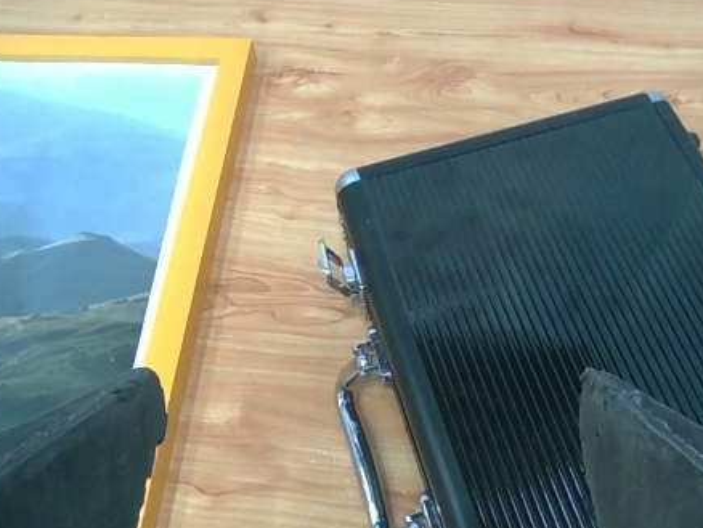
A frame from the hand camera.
Input: Does the ribbed black case near 586,276 appear on the left or right relative to the tool tip? Tell me briefly.
Output: Right, I think.
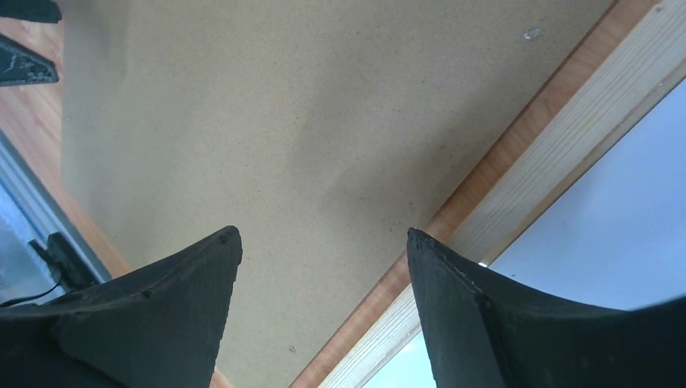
Input: Does the light wood rail near 566,137 appear on the left or right relative to the tool tip? Tell me briefly.
Output: Right, I think.
